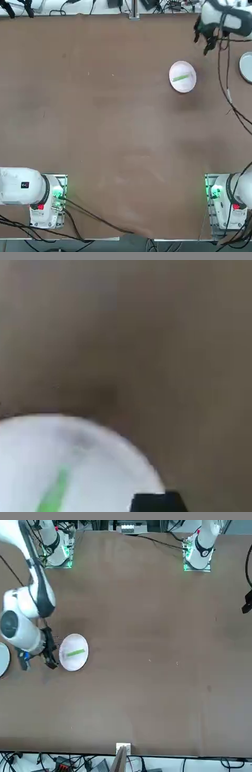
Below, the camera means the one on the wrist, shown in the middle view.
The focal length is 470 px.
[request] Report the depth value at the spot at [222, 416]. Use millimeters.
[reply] 354 millimeters.
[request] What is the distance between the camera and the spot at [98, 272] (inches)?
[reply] 12.5 inches.
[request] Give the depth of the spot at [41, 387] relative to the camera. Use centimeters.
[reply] 32.7 centimeters.
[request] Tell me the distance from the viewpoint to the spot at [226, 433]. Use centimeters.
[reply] 35.7 centimeters.
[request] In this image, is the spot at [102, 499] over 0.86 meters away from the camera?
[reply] No.
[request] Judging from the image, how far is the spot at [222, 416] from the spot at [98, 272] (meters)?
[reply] 0.138 meters.
